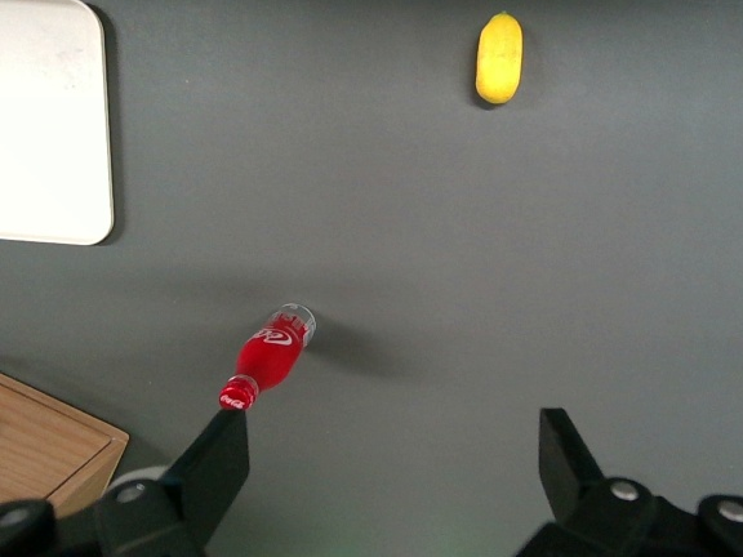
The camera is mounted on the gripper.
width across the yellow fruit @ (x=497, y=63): 4.4 centimetres
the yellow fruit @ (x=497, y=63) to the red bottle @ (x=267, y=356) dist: 36.4 centimetres
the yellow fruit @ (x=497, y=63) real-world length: 9.0 centimetres
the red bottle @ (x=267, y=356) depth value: 47.4 centimetres
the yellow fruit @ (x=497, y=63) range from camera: 49.3 centimetres
